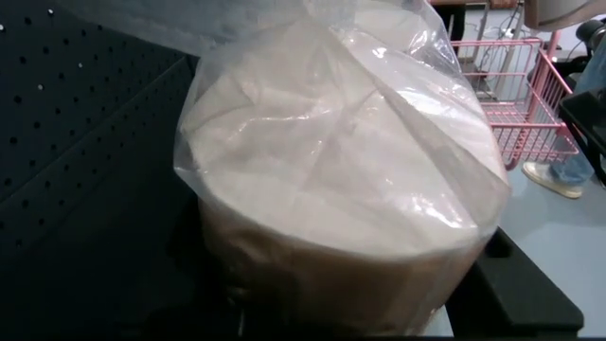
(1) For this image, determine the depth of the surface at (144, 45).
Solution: 43.6 cm
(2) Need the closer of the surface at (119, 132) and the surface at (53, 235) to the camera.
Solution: the surface at (53, 235)
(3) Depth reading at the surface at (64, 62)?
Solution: 31.5 cm
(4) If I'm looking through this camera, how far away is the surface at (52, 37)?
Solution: 30.5 cm
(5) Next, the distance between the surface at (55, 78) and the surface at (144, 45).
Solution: 15.8 cm
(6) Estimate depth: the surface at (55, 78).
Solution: 30.6 cm
